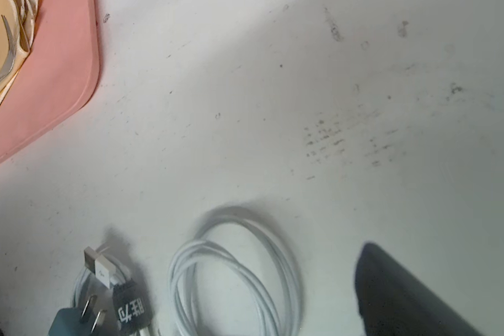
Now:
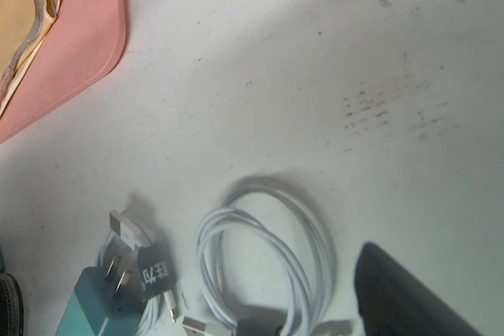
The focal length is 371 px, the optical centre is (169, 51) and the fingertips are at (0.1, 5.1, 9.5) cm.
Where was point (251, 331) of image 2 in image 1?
out of view
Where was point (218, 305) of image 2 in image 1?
out of view
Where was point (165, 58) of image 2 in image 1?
[137, 91]
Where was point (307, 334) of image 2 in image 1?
out of view
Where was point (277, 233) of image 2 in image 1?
[247, 264]
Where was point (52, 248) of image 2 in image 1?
[26, 289]
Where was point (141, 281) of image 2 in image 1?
[117, 320]
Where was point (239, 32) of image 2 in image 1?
[207, 65]
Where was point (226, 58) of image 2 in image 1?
[196, 91]
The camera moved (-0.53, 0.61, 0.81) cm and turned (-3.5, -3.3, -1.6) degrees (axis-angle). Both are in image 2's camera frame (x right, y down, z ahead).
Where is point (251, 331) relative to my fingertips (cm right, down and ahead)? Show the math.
In image 1: out of view, so can't triangulate
Depth by eye ≈ 17.6 cm
Right of the camera ≈ 3.9 cm
Down from the camera ≈ 12.4 cm
Offset = (right, down, depth) − fingertips = (3.9, 12.4, 17.6) − (0.1, 5.1, 9.5) = (3.8, 7.3, 8.1) cm
Between the fingers? no
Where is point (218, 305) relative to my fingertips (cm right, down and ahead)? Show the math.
In image 1: out of view, so can't triangulate
Depth by eye ≈ 19.4 cm
Right of the camera ≈ 2.5 cm
Down from the camera ≈ 12.4 cm
Offset = (right, down, depth) − fingertips = (2.5, 12.4, 19.4) − (0.1, 5.1, 9.5) = (2.4, 7.3, 9.9) cm
Between the fingers? no
